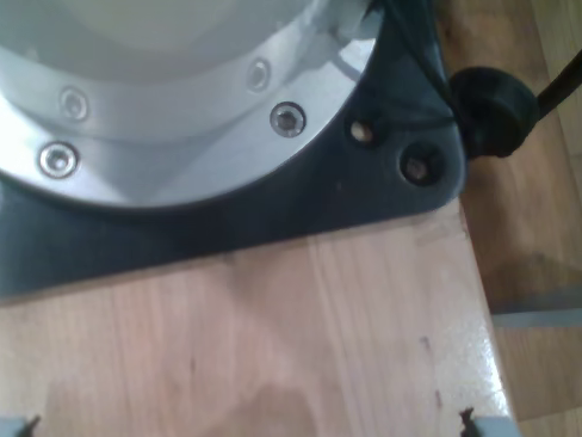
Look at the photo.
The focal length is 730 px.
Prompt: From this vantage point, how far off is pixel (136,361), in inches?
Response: The estimated depth of pixel (136,361) from the camera is 7.0 in.

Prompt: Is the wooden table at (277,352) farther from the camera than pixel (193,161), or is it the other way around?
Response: Seen from the camera, of the wooden table at (277,352) and pixel (193,161) the further one is the wooden table at (277,352).

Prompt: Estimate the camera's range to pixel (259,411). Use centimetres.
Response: In camera coordinates, pixel (259,411) has a depth of 18.1 cm.

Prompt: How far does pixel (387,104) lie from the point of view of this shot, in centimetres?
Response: The camera is separated from pixel (387,104) by 18.0 cm.

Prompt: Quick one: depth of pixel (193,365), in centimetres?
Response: From where the picture was taken, pixel (193,365) is about 18.0 cm away.

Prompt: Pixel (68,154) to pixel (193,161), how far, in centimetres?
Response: The distance separating pixel (68,154) and pixel (193,161) is roughly 2.5 cm.

